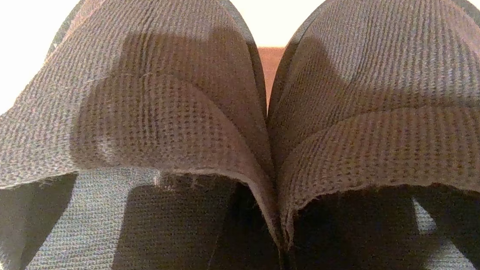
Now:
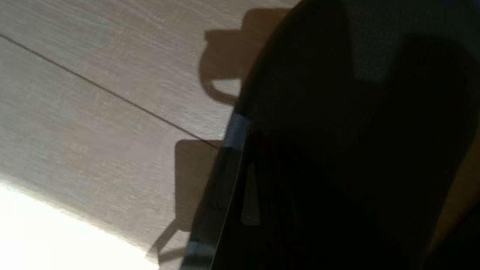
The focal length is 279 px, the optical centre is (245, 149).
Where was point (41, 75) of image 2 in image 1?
out of view
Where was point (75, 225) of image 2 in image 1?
out of view
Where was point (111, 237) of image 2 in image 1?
out of view
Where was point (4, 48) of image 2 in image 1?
out of view
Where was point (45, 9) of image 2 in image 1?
out of view
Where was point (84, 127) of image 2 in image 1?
out of view
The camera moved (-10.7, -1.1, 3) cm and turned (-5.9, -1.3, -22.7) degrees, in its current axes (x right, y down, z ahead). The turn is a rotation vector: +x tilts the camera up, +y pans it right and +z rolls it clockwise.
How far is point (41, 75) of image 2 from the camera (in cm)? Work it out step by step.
Same point in image 1: out of view, so can't triangulate
Depth ≈ 13.8 cm
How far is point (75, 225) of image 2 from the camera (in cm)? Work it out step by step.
Same point in image 1: out of view, so can't triangulate
Depth ≈ 15.0 cm
